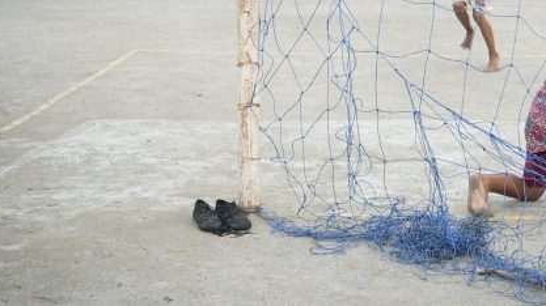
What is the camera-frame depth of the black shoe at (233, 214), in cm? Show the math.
Edge pixels: (222, 199), (242, 232)
Physical size across the line of sight ≈ 18.6 cm
Apparent size = sqrt((242 - 222)^2 + (232 - 199)^2) = 39 px
Focal length ≈ 1130 px
Depth = focal length * physical size / apparent size = 1130 * 18.6 / 39 = 538.9 cm
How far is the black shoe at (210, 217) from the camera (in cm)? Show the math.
Edge pixels: (195, 200), (219, 235)
Physical size across the line of sight ≈ 20.0 cm
Apparent size = sqrt((219 - 195)^2 + (235 - 200)^2) = 42 px
Depth = focal length * physical size / apparent size = 1130 * 20.0 / 42 = 538.1 cm
